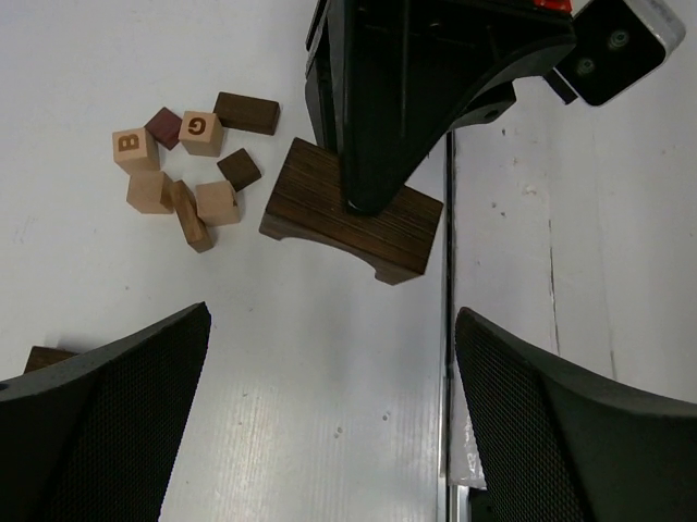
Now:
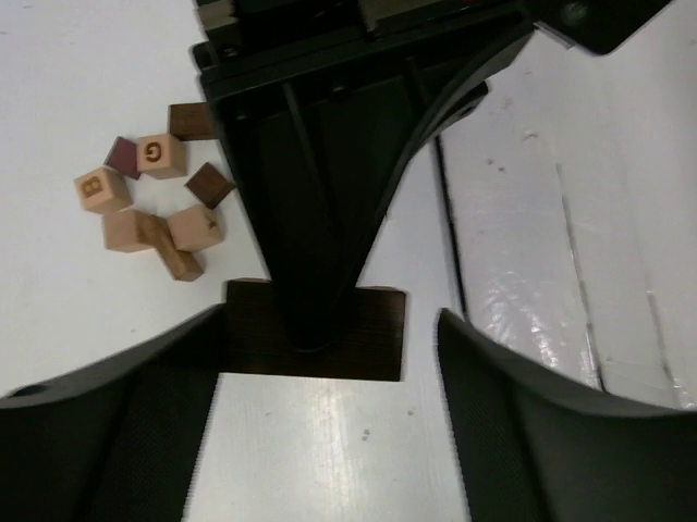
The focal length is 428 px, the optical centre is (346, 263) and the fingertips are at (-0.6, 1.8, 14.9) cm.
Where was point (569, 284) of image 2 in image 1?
[547, 323]
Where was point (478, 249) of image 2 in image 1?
[472, 278]
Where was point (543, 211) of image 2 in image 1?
[533, 256]
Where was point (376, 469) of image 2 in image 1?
[341, 469]
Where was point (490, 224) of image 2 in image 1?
[486, 258]
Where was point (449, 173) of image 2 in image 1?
[457, 207]
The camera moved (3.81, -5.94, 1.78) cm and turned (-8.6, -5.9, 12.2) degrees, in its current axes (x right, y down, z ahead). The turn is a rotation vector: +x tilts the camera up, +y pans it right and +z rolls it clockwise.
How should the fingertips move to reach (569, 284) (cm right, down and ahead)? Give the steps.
In image 1: (547, 323)
Lens distortion: small
Corrected for the turn = (547, 323) rotated by (8.6, 5.9, -12.2) degrees = (605, 209)
Disparity in y = 209 - 284 = -75 px
Pixels from centre = 209 - 263 = -54 px
Depth = (focal length * move down - pixels from centre * move ahead) / disparity = (428 * (-5.94) - (-54) * 1.78) / (-75) = (-2542.32 - (-96.12)) / (-75) = -2446.2 / (-75) = 32.6 cm
Right of the camera = (x - centre x) * depth / focal length = (569 - 346) * 32.6 / 428 = 17.0 cm
Down from the camera = (y - centre y) * depth / focal length = (284 - 263) * 32.6 / 428 = 1.6 cm
From the fingertips = (right, down, depth) - fingertips = (17.0, 1.6, 32.6) - (-0.6, 1.8, 14.9) = (17.6, -0.2, 17.7) cm
Would closing now pinch that exact spot? no
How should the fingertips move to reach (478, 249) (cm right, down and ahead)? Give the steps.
In image 1: (472, 278)
Lens distortion: small
Corrected for the turn = (472, 278) rotated by (8.6, 5.9, -12.2) degrees = (516, 180)
Disparity in y = 180 - 249 = -69 px
Pixels from centre = 180 - 263 = -83 px
Depth = (focal length * move down - pixels from centre * move ahead) / disparity = (428 * (-5.94) - (-83) * 1.78) / (-69) = (-2542.32 - (-147.74)) / (-69) = -2394.58 / (-69) = 34.7 cm
Right of the camera = (x - centre x) * depth / focal length = (478 - 346) * 34.7 / 428 = 10.7 cm
Down from the camera = (y - centre y) * depth / focal length = (249 - 263) * 34.7 / 428 = -1.1 cm
From the fingertips = (right, down, depth) - fingertips = (10.7, -1.1, 34.7) - (-0.6, 1.8, 14.9) = (11.3, -2.9, 19.8) cm
Would closing now pinch that exact spot? no
